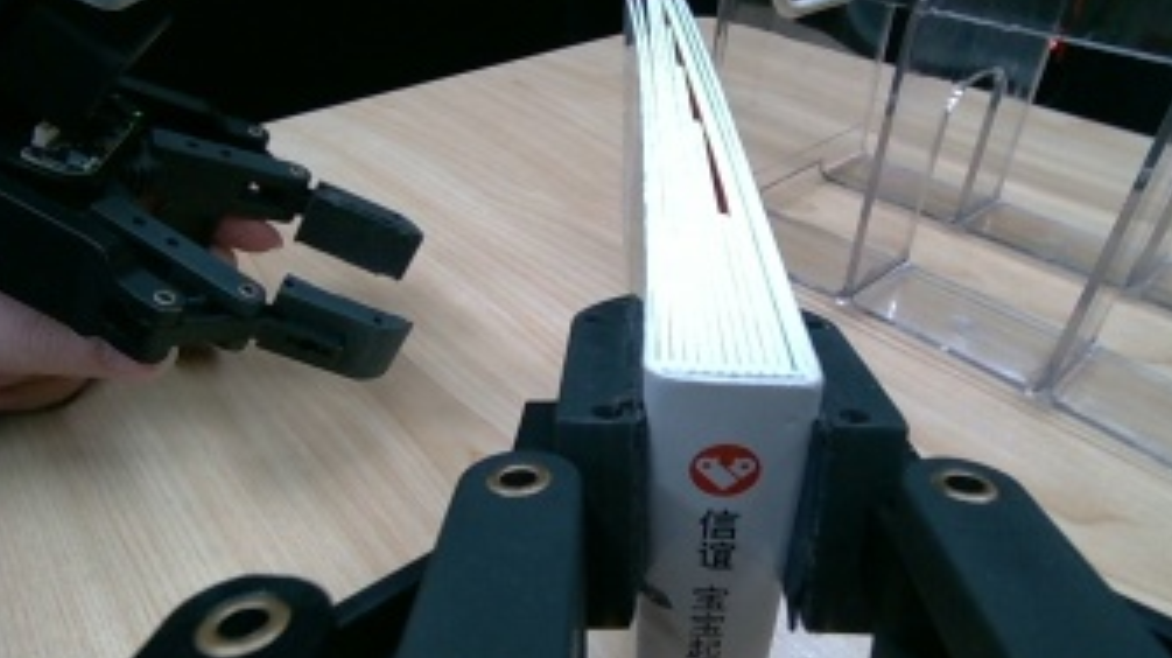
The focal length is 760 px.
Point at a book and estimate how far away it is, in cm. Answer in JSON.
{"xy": [718, 288], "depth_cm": 8.8}
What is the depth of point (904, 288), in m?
0.318
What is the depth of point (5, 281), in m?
0.190
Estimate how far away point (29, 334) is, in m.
0.206
